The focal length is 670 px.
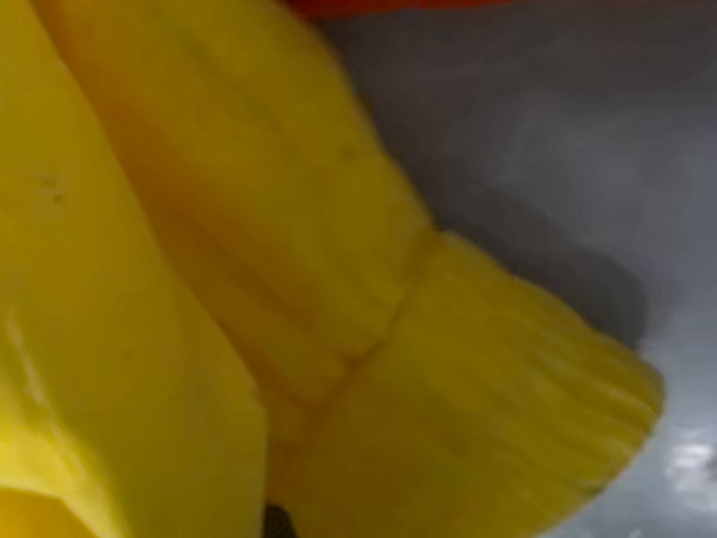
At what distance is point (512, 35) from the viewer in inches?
5.69

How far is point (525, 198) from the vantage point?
0.16 metres

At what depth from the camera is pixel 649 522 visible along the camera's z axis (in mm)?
173

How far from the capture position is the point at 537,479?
143mm

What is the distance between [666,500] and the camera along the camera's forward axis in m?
0.17

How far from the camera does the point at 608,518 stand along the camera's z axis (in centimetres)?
17.6

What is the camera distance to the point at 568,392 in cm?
14.3

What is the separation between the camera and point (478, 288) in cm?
14.2

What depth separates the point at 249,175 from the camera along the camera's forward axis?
0.425 ft

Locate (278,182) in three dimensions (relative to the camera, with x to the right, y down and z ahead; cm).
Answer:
(-1.6, -1.6, 13.2)
